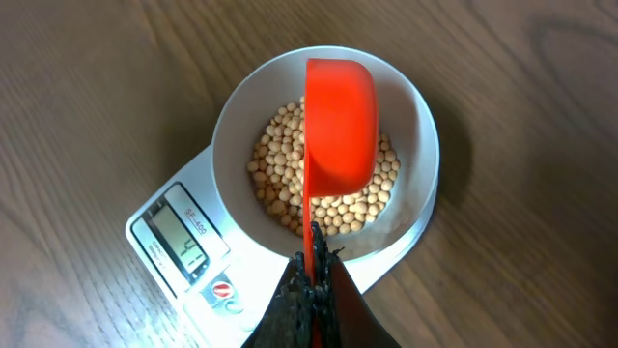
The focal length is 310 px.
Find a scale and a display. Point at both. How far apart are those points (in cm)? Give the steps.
Scale: pixel (215, 271), depth ~ 22.1 cm
Display: pixel (191, 256), depth ~ 22.6 cm
Difference in the image plane ~ 2.1 cm
Depth difference = 22.6 - 22.1 = 0.5 cm
Total distance = sqrt(difference in the image plane**2 + depth difference**2) = sqrt(2.1**2 + 0.5**2) = 2.2 cm
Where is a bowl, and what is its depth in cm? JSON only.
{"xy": [271, 87], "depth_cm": 19.0}
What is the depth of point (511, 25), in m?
0.257
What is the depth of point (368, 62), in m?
0.173
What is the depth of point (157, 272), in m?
0.229
